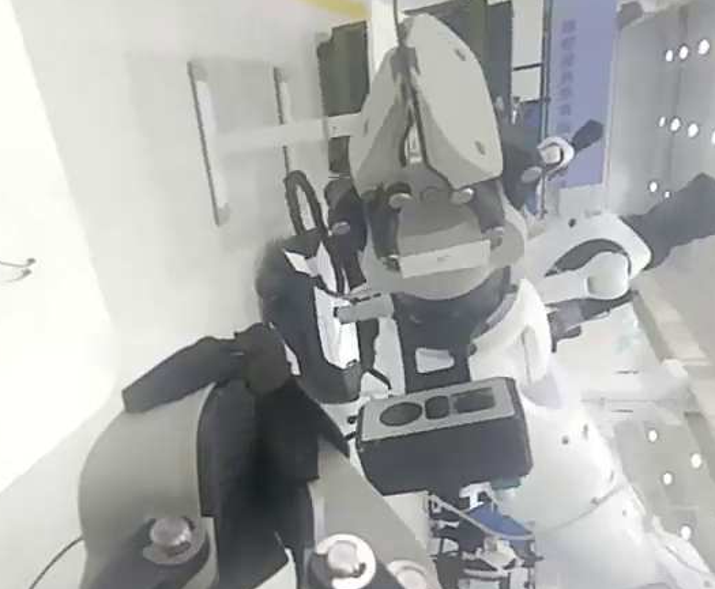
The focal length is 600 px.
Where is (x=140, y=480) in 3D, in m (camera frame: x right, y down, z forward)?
(-0.038, 0.033, 0.098)

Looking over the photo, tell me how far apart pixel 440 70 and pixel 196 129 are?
6.356ft

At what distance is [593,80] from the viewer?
6.780 metres

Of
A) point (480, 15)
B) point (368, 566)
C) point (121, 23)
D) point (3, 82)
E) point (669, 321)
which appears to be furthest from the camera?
point (669, 321)

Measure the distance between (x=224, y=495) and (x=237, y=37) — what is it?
2483mm

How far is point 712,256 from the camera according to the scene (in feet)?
23.344

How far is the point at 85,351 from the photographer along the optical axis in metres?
0.497

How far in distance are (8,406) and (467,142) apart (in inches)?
14.68

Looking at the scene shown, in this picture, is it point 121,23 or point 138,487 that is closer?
point 138,487

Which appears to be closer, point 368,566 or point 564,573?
point 368,566

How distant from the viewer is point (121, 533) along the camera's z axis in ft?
0.307

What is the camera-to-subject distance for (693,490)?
6198 mm

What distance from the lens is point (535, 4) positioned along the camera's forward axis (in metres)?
6.389

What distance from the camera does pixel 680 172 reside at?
7.118 metres

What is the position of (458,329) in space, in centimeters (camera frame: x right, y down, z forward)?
(4.9, 2.3, 32.9)

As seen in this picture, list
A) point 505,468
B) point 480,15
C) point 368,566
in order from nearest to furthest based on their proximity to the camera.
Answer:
point 368,566, point 505,468, point 480,15

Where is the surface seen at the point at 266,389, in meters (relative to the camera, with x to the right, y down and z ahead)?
(-0.019, 0.020, 0.119)

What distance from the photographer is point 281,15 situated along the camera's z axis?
9.129 feet

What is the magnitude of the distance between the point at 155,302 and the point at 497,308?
153.7 centimetres

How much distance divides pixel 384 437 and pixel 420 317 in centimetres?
10.0

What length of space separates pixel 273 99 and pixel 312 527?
8.891 feet

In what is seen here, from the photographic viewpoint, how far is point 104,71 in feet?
5.242

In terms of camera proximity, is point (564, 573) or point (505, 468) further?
point (564, 573)
